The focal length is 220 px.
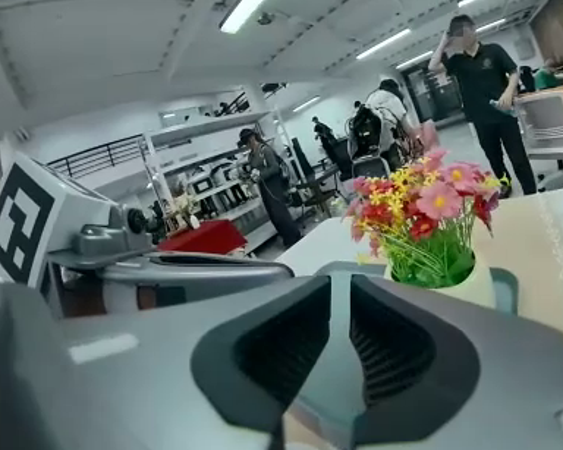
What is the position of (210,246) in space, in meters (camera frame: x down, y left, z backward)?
(0.188, 0.584, -1.908)

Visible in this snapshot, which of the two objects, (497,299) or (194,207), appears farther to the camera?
(194,207)

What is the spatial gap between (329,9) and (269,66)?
172.2cm

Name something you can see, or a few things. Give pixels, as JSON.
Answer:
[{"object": "flower", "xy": [427, 210]}]

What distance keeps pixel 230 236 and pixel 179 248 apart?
1.386 feet

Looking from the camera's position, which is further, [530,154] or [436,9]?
[436,9]

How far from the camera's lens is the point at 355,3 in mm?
2009

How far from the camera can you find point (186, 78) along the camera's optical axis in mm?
3016

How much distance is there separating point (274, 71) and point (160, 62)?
222.5 centimetres

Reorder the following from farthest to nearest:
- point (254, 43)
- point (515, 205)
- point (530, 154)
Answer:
point (254, 43)
point (530, 154)
point (515, 205)

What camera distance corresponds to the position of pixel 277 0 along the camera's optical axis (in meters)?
1.885

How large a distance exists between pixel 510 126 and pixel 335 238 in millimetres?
1723

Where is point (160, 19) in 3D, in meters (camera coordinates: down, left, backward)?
(-2.009, 1.464, -1.701)

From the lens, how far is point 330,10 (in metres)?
2.267

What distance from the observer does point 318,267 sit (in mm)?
495

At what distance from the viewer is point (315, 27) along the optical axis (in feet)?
8.510

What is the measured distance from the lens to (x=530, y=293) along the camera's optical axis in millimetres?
161

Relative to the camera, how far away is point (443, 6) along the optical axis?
7.086 ft
